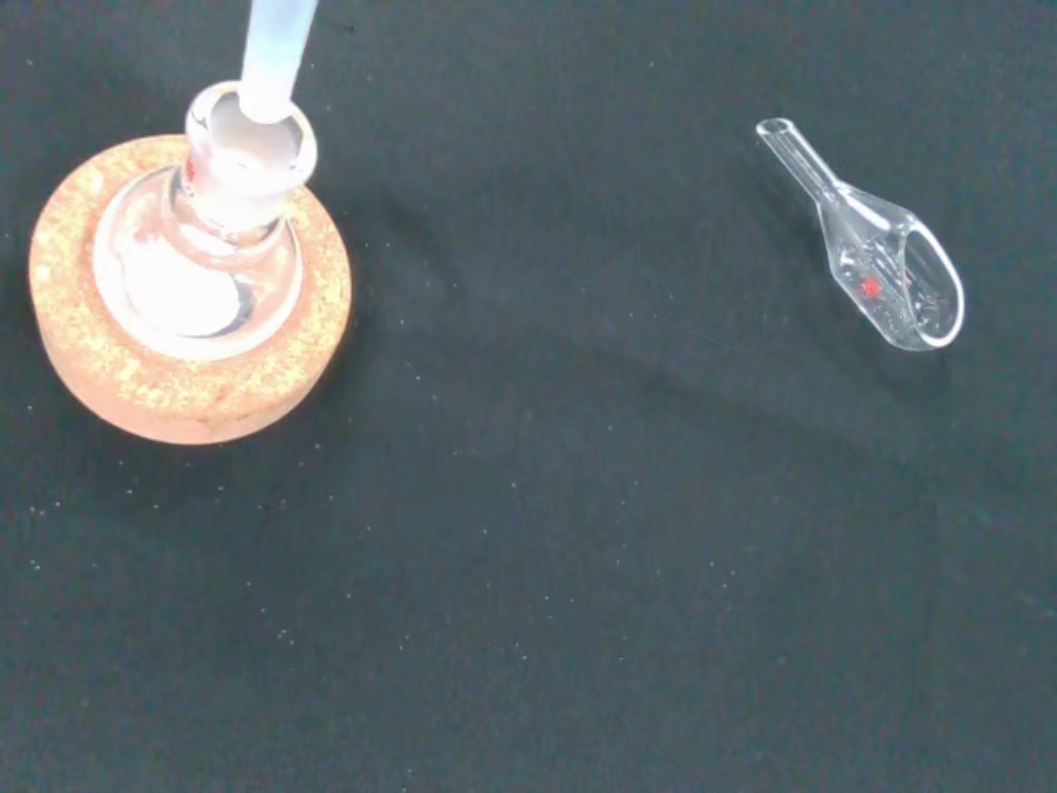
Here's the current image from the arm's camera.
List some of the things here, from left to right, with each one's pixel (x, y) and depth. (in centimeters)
- round-bottom glass flask: [200, 258], 25.3 cm
- clear glass funnel: [886, 260], 37.5 cm

